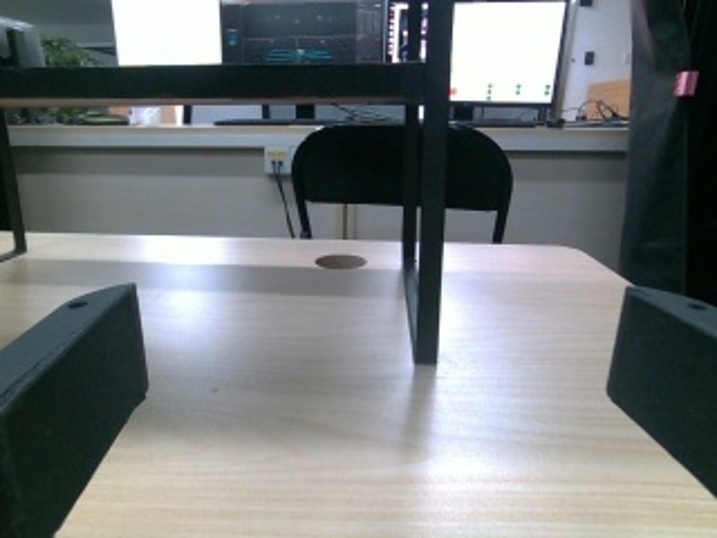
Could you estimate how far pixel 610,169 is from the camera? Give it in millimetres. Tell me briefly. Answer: Roughly 1472 millimetres.
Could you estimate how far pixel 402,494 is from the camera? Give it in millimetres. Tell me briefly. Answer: Roughly 164 millimetres.
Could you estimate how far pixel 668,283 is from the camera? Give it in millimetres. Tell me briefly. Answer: Roughly 1227 millimetres.
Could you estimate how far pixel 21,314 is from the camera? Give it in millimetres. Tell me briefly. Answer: Roughly 313 millimetres.
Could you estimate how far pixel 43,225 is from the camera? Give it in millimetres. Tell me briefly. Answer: Roughly 1610 millimetres.
